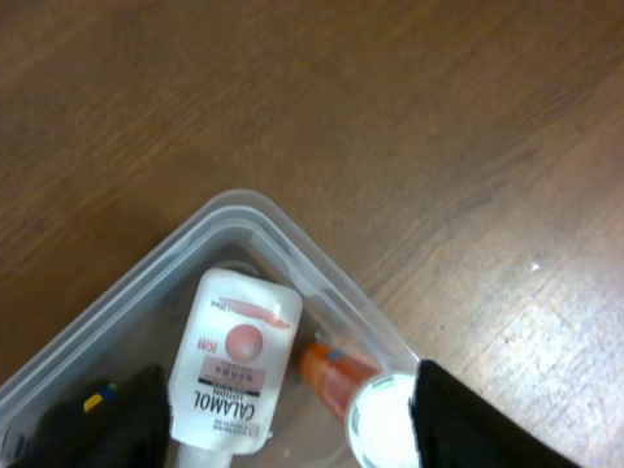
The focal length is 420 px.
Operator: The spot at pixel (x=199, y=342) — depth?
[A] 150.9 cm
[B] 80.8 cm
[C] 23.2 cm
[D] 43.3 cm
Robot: [C]
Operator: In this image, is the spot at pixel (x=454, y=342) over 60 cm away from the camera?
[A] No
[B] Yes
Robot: [A]
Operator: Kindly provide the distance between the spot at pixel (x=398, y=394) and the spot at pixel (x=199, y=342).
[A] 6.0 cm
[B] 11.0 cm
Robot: [B]
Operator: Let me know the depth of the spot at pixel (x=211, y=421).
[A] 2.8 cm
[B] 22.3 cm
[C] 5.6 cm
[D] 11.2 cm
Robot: [B]
